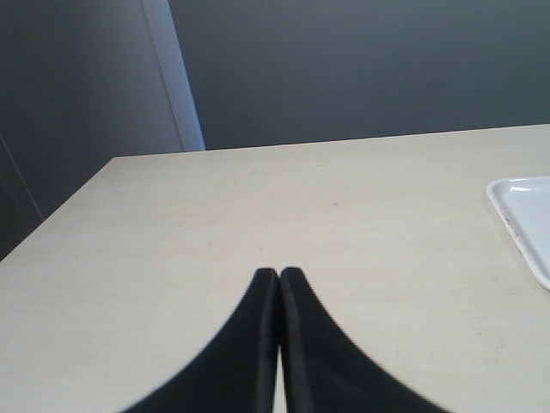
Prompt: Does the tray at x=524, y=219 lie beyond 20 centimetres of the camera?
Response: Yep.

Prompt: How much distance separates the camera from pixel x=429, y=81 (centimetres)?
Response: 89 centimetres.

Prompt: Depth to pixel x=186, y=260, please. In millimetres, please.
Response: 475 millimetres.

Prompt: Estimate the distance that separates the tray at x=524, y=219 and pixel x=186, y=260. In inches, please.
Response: 14 inches.

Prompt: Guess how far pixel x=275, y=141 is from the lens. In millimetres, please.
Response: 1024 millimetres.

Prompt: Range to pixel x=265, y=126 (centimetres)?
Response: 101 centimetres.

